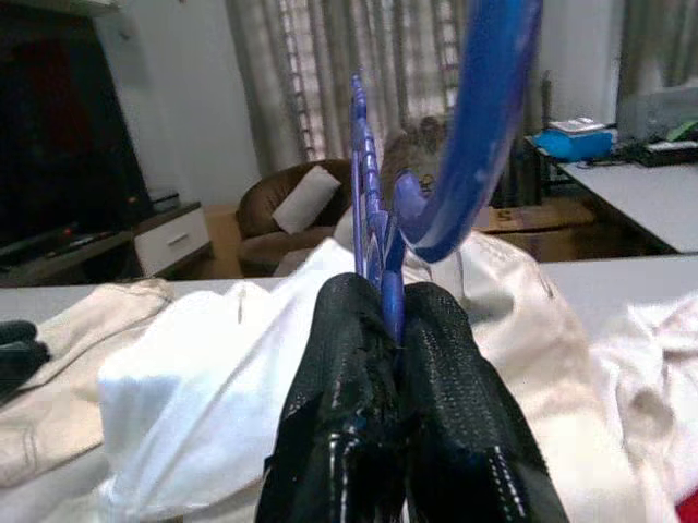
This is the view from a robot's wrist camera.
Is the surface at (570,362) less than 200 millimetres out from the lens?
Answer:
No.
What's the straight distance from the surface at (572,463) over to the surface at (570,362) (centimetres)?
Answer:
8.3 centimetres.
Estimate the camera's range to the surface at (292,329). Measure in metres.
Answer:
0.257 metres.
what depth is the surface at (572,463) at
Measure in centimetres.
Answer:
22.2 centimetres.
